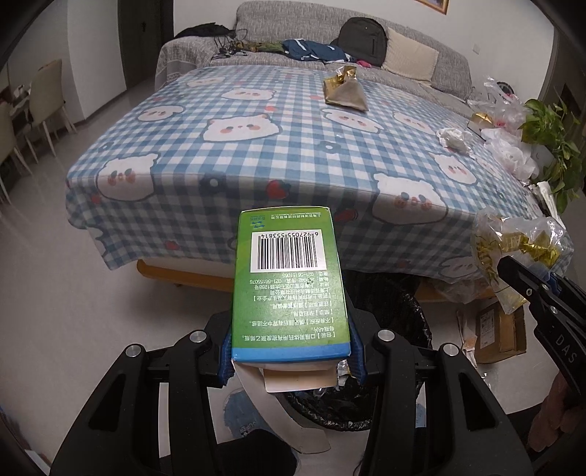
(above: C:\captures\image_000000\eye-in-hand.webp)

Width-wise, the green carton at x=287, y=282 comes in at 5 centimetres.
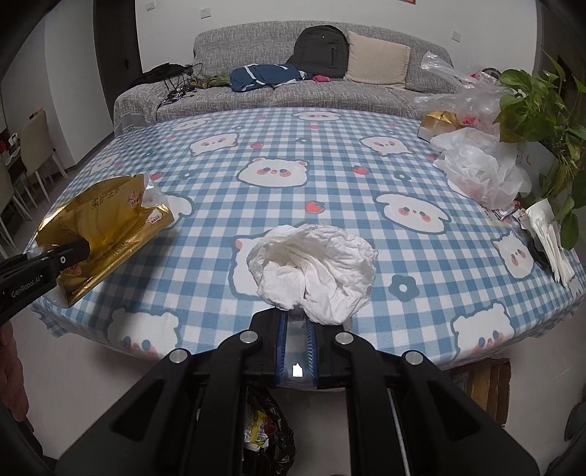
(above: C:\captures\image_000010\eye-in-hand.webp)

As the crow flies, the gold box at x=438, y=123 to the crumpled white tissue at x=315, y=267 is 49 centimetres.
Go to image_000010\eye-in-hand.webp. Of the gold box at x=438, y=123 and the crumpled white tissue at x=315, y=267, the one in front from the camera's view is the crumpled white tissue.
